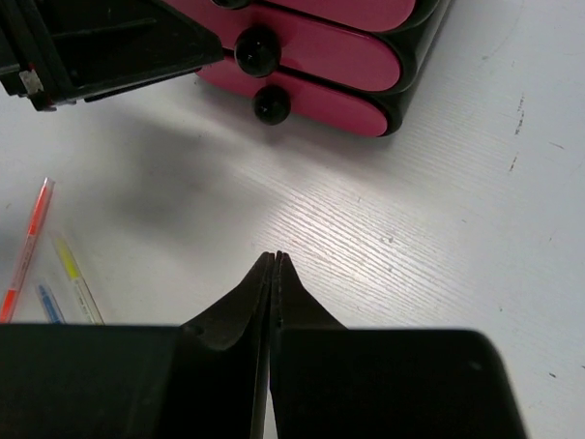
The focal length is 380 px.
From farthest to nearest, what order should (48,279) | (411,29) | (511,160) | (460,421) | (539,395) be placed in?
(48,279) > (511,160) > (539,395) > (411,29) > (460,421)

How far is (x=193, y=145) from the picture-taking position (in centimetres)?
33.7

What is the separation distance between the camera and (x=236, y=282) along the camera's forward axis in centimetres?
29.8

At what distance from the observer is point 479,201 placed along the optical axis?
29.2cm

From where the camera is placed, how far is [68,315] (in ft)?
1.007

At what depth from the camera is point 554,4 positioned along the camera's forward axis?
331 mm

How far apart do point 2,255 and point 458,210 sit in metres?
0.389

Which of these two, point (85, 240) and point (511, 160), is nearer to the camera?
point (511, 160)

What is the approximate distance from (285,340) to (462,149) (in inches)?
12.31

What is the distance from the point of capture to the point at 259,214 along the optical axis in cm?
31.1

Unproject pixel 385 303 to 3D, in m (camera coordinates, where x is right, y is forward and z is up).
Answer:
(0.069, 0.280, -0.062)

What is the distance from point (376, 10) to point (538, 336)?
0.783 feet

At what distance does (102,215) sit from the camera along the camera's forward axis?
329mm

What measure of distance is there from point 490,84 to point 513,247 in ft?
0.459

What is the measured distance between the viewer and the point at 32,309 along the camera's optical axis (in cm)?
31.3

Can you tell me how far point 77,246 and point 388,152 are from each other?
0.276m

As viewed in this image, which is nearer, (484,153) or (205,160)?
(484,153)

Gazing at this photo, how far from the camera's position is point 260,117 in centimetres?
29.5

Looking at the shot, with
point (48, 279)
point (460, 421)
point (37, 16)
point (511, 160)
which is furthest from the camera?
point (48, 279)

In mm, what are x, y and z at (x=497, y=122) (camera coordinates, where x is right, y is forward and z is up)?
(168, 308, 80)

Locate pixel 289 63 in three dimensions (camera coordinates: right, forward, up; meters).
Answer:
(-0.002, 0.263, 0.109)

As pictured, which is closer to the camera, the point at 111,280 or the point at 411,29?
the point at 411,29

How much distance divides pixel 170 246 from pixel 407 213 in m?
0.194
